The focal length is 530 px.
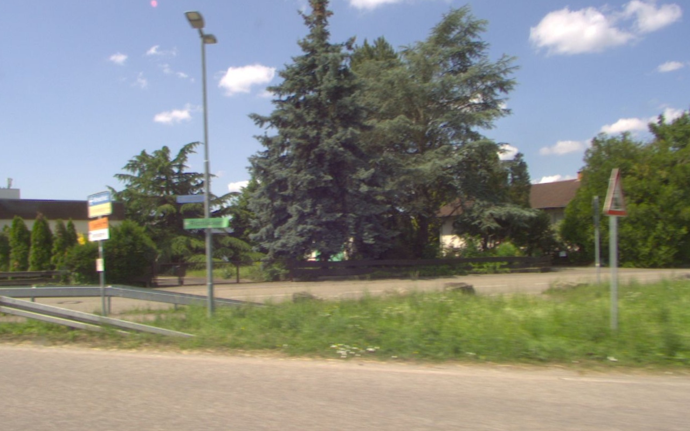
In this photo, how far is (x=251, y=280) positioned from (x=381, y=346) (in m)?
19.9

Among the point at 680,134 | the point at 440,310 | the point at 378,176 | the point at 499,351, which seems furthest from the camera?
the point at 680,134

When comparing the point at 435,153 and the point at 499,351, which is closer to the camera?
the point at 499,351

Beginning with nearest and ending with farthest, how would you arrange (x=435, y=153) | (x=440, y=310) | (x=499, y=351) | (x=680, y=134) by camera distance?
(x=499, y=351)
(x=440, y=310)
(x=435, y=153)
(x=680, y=134)

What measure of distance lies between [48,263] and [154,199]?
83.1ft

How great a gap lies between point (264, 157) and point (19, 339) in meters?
20.0

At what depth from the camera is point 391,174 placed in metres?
33.4

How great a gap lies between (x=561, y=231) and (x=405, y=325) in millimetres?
34703

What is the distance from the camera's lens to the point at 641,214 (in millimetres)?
35824

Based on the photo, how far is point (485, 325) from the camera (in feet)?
30.2

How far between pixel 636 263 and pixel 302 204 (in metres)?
23.7

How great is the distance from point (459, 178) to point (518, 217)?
4.13 metres

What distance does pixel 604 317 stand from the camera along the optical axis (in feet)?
30.3

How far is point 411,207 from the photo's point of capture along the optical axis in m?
31.5

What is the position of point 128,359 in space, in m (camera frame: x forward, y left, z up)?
(7.82, 3.35, -2.12)

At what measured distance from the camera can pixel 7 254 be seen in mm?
21678

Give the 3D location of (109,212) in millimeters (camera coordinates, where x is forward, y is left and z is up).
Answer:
(10422, 4775, 66)

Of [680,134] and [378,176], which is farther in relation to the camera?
[680,134]

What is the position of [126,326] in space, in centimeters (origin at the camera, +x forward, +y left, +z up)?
(952, 410, -199)

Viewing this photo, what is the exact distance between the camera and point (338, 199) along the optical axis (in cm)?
2819

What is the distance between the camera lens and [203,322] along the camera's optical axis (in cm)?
1038

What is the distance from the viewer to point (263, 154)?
28.4 meters

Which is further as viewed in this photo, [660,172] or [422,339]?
[660,172]
